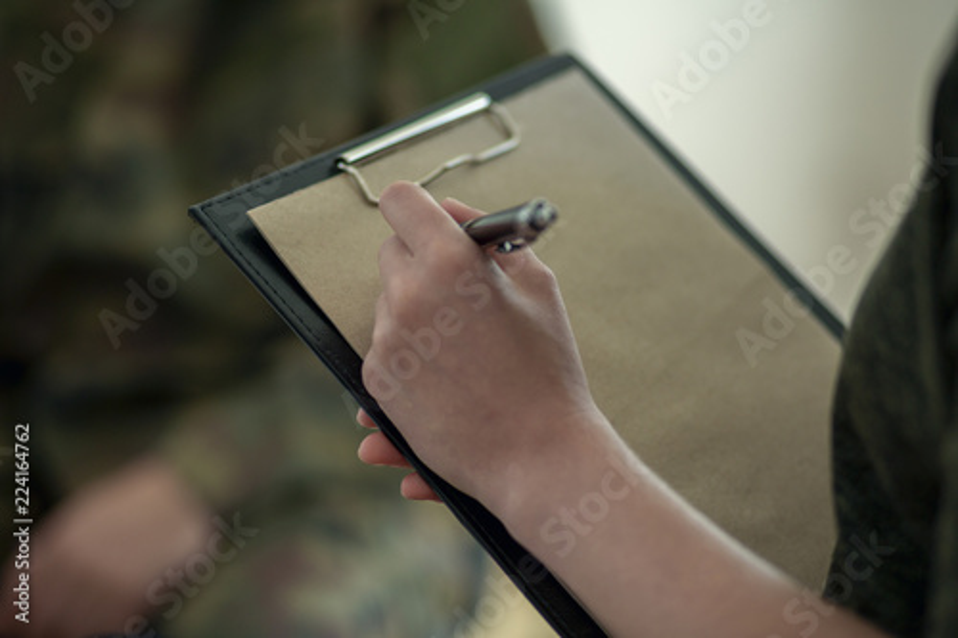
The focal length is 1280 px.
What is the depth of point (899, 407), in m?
0.45
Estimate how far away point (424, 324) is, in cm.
49.0
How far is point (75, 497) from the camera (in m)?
0.72
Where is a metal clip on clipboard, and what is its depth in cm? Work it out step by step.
Pixel: (430, 127)
Opposite edges: (338, 167), (512, 119)
Apparent size = sqrt((512 - 338)^2 + (167 - 119)^2) = 180 px
Actual size ≈ 8.4 cm
Distance from the camera = focal length * actual size / apparent size = 1280 * 8.4 / 180 = 59.7 cm
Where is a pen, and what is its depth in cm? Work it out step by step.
Pixel: (512, 225)
Opposite edges: (470, 236), (558, 213)
Apparent size = sqrt((558 - 470)^2 + (236 - 213)^2) = 91 px
Actual size ≈ 3.3 cm
Distance from the camera = focal length * actual size / apparent size = 1280 * 3.3 / 91 = 46.4 cm
